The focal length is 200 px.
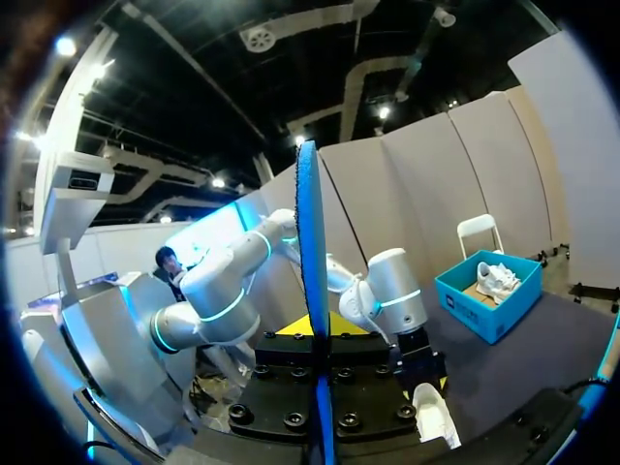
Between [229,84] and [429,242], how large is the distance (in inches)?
153.91

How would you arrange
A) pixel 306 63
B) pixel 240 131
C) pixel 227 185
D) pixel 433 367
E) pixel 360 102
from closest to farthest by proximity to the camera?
pixel 433 367 → pixel 306 63 → pixel 240 131 → pixel 360 102 → pixel 227 185

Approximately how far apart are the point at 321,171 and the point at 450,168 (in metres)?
1.300

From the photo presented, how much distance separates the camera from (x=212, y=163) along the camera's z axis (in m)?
4.193

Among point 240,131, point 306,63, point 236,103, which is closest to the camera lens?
point 306,63

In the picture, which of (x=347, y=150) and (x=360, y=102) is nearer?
(x=347, y=150)

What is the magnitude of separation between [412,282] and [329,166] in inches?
57.15

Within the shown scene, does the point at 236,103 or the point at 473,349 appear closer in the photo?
the point at 473,349

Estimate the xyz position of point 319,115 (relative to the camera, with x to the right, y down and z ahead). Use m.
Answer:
(-0.104, -2.926, 4.247)

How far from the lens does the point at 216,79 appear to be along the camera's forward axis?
2279mm

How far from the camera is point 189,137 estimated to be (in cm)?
310.0

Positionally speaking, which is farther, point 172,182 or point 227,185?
point 227,185

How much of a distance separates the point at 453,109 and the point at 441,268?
1.708 meters

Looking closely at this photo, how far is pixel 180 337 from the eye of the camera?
34.9 cm

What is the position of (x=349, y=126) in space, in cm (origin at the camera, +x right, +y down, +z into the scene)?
(68.0, -296.5, 480.3)

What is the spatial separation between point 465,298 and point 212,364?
9.630 feet

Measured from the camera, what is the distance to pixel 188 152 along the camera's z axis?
11.319ft

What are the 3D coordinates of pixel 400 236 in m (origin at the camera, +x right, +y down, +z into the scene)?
(0.731, -0.014, 1.844)

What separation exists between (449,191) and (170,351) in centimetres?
227.9

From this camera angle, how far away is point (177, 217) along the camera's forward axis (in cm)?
437.3

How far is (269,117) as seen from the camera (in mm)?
3808

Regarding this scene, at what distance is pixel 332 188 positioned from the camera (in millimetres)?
1673

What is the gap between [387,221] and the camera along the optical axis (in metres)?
1.807
